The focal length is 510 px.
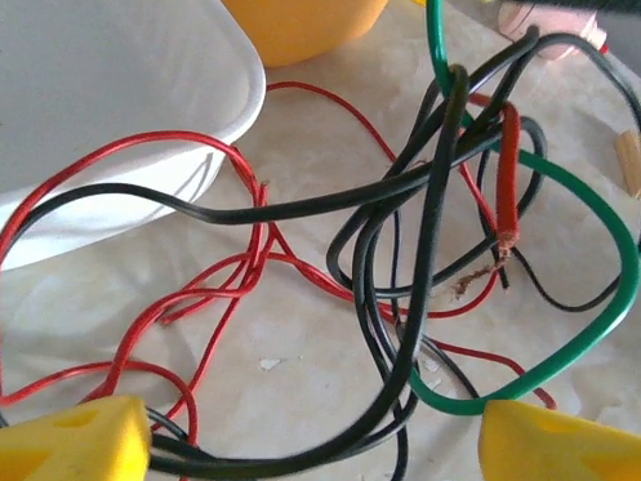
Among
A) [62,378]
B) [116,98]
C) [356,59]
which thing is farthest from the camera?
[356,59]

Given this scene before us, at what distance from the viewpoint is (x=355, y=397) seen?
22.6cm

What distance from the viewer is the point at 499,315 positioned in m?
0.280

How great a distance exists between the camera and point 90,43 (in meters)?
0.273

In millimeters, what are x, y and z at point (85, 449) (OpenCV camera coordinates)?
(-33, 29, 70)

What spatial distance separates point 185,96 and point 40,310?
13.1cm

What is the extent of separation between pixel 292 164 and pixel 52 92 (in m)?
0.128

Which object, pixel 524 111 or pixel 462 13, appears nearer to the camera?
pixel 524 111

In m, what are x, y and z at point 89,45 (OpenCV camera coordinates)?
(-0.126, -0.106, 0.272)

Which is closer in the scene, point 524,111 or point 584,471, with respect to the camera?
point 584,471

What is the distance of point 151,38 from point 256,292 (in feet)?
0.510

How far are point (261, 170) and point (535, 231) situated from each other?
180 millimetres

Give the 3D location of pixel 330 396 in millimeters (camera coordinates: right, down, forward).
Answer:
(4, 68, 222)

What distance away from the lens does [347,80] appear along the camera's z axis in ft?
1.114

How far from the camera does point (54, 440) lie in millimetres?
73

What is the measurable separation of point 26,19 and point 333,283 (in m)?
0.216

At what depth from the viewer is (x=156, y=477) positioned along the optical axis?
0.184 meters

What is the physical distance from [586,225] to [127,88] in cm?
30.4

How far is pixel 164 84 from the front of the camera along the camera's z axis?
0.893ft

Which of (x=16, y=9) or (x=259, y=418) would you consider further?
(x=16, y=9)

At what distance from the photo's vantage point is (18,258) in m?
0.190

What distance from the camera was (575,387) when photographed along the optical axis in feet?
0.891

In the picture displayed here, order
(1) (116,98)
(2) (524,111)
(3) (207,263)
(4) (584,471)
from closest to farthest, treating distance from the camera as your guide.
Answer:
(4) (584,471), (3) (207,263), (1) (116,98), (2) (524,111)
